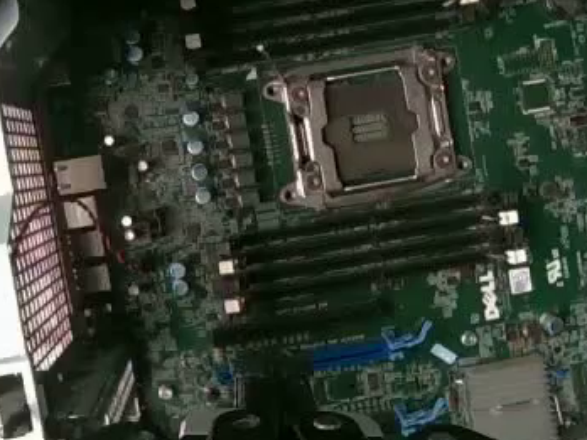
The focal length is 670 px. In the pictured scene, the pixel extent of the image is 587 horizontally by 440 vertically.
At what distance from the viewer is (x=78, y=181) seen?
31.5 cm

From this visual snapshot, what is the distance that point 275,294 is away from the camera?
35.7 centimetres

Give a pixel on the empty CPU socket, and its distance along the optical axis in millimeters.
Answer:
[368,127], 353 millimeters

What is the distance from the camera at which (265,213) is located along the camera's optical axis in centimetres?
35.5

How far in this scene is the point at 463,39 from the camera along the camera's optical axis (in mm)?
357

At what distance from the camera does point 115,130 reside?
0.342 metres

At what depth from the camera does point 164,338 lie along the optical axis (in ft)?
1.169

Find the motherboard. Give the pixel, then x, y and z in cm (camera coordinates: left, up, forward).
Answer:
(570, 174), at (-14.9, 2.5, 37.1)

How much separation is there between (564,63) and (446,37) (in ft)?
0.215

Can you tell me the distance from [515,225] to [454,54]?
0.312ft

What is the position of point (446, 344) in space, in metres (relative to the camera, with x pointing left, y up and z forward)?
(-0.081, -0.066, 0.373)

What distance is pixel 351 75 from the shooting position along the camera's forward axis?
0.349m

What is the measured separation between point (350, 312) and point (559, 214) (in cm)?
12.5

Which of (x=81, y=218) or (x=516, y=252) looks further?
(x=516, y=252)

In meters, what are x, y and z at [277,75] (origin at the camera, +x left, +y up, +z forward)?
(0.009, 0.077, 0.347)

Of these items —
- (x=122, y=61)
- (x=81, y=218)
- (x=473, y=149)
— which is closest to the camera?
(x=81, y=218)

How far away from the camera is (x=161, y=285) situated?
1.157ft

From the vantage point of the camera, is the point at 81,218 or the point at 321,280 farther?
the point at 321,280

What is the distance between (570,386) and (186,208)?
230 mm
